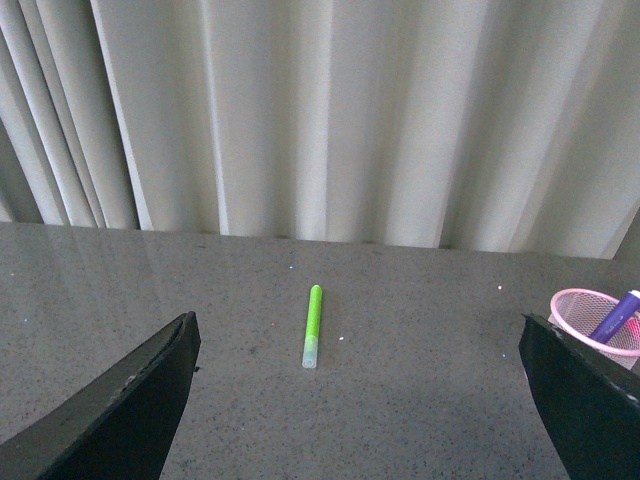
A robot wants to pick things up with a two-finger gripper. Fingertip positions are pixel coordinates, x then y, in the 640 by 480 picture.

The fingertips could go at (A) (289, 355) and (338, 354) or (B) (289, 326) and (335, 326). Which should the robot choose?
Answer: B

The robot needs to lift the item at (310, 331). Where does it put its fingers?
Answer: [[298, 325], [327, 327]]

